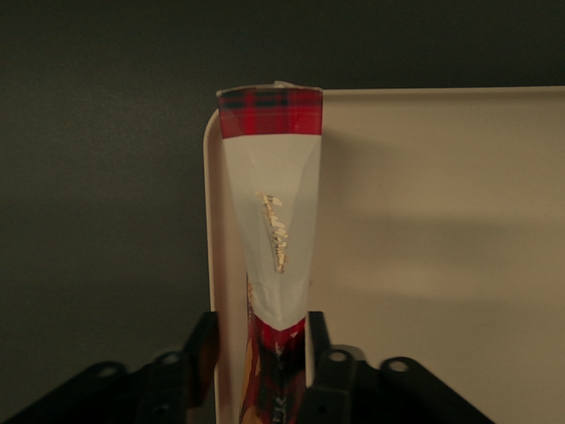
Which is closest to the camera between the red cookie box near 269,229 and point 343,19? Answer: red cookie box near 269,229
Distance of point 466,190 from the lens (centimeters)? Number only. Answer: 22.7
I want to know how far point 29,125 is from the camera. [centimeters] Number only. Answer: 23.3
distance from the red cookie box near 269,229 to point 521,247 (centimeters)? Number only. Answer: 19.5
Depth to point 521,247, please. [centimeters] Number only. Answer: 23.1
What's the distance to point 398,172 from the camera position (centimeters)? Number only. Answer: 22.7
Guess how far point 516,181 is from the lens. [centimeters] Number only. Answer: 22.6
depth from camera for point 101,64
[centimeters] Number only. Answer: 22.7
